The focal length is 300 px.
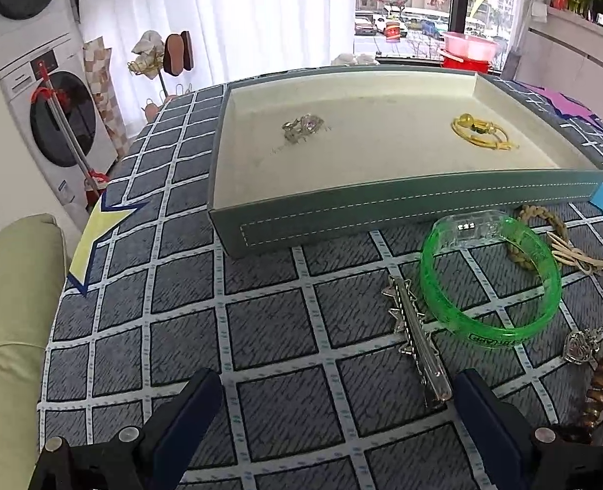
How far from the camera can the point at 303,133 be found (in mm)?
233

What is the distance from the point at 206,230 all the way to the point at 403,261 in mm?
115

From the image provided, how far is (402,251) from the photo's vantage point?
0.15 metres

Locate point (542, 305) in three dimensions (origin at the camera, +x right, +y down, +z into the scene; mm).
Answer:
(119, 27, 114)

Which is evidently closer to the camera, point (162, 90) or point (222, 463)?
point (222, 463)

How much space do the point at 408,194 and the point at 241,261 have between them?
0.302 feet

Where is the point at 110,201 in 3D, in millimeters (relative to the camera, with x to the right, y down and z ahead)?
(-165, -43, 224)

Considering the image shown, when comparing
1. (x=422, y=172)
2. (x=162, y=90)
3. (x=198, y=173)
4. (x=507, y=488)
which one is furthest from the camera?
(x=162, y=90)

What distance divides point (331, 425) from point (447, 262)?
98mm

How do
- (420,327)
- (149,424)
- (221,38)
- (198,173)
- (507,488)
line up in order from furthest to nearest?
(221,38) > (198,173) > (420,327) > (149,424) > (507,488)

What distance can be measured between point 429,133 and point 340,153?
0.09 meters

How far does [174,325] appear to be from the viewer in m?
0.14

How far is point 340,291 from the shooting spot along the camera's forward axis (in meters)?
0.14

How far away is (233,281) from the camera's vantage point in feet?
0.49

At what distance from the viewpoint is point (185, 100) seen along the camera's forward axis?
36.2cm

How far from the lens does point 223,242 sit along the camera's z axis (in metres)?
0.15

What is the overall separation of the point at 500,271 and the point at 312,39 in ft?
5.87

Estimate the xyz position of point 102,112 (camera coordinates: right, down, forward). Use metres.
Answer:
(-1.126, -0.779, 1.322)

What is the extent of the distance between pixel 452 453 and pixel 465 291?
0.251 feet

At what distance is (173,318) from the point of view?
0.14 meters

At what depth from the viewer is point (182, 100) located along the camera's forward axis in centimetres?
36.7

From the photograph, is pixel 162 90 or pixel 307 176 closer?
pixel 307 176

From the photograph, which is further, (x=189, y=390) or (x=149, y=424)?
(x=189, y=390)
